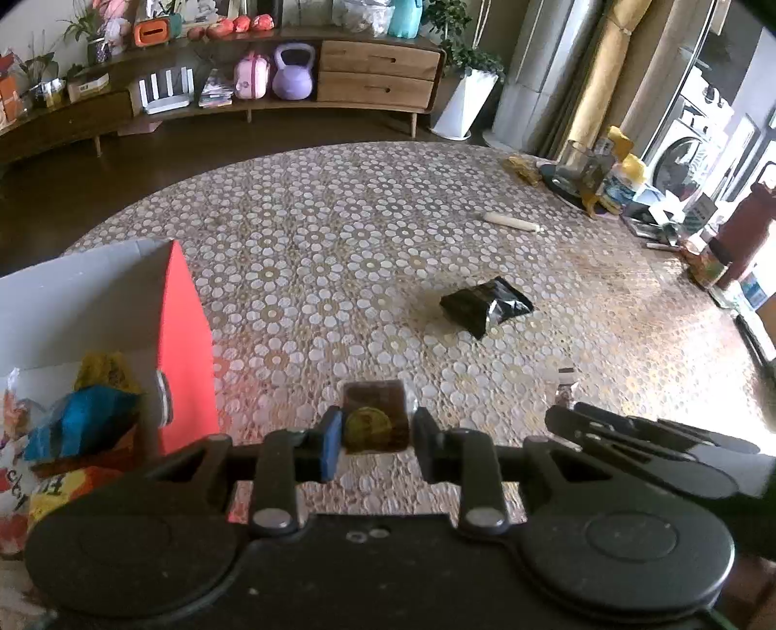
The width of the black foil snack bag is 42 mm.
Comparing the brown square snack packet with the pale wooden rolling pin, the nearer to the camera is the brown square snack packet.
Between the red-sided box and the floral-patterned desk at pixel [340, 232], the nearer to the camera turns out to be the red-sided box.
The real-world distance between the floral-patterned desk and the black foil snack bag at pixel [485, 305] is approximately 171 mm.
